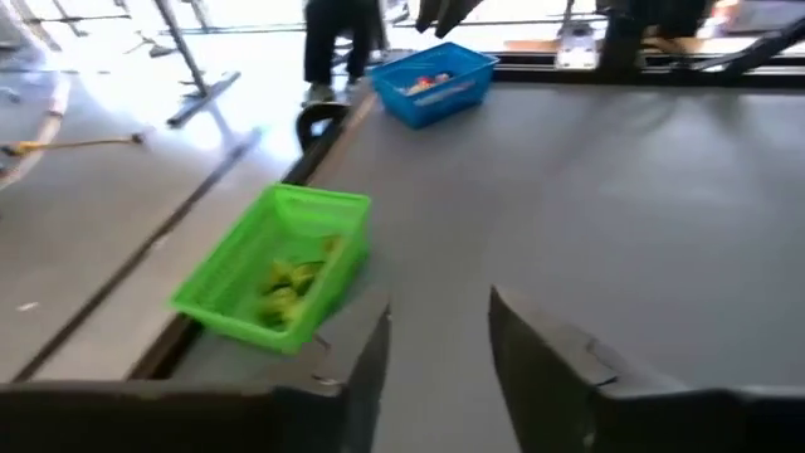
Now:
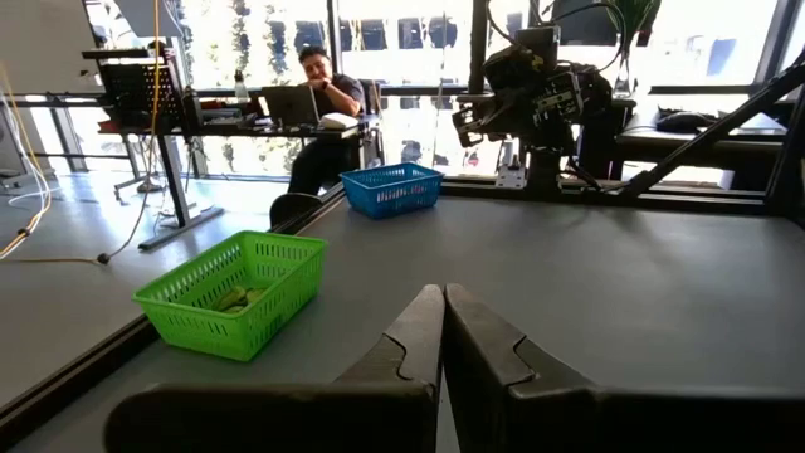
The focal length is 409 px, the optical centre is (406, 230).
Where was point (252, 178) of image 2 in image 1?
[265, 28]
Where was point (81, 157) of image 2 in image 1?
[78, 20]
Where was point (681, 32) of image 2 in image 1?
out of view
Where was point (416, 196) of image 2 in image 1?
[463, 94]
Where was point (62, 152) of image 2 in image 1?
[60, 17]
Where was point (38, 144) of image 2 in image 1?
[27, 8]
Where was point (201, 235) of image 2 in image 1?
[226, 104]
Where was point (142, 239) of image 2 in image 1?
[169, 113]
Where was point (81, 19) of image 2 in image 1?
out of view
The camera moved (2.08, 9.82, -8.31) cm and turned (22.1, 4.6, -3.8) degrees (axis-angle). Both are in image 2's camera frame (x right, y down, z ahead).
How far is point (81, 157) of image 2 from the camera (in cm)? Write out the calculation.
Same point in image 1: (78, 20)
Lens distortion: small
Without the rotation = (78, 20) rotated by (-22.1, -4.6, 3.8) degrees = (75, 166)
Disparity in y = 166 - 157 = 9 px, too small to triangulate
Depth ≈ 404.4 cm
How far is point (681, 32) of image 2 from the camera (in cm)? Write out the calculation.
Same point in image 1: out of view, so can't triangulate
Depth ≈ 248.8 cm
